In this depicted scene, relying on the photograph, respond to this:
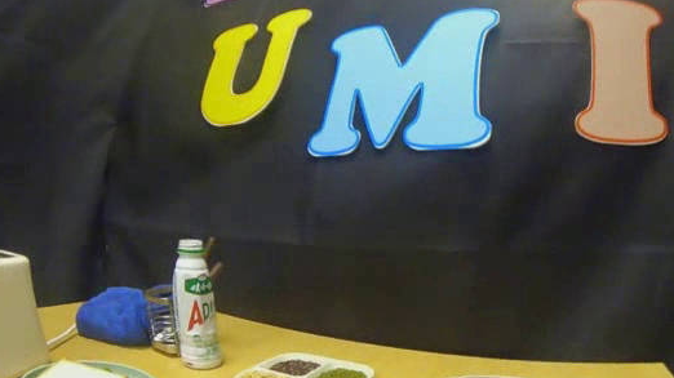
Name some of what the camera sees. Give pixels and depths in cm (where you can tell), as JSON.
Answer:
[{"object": "bottle", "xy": [196, 307], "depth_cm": 56.6}, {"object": "blue cloth", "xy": [114, 314]}]

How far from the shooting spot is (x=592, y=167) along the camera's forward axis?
529mm

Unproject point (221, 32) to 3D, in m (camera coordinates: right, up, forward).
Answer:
(-0.367, 0.474, 1.070)

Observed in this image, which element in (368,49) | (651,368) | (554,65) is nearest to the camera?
(651,368)

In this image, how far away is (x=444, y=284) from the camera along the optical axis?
24.60 inches

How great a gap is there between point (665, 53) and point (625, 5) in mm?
127

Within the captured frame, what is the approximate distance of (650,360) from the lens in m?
0.44

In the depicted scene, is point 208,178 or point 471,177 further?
point 208,178

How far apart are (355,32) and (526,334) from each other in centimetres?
69.8

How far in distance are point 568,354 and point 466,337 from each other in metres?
0.16

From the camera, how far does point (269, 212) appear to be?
834 millimetres

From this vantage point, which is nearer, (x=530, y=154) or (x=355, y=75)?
(x=530, y=154)

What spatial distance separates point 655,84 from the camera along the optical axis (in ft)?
1.60

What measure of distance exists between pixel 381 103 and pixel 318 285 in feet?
1.23

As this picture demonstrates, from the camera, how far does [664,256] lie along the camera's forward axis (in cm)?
45.1

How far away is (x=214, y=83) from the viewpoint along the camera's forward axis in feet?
3.35

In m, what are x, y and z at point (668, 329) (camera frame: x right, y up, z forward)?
(0.453, -0.234, 0.430)

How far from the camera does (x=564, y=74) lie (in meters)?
0.57
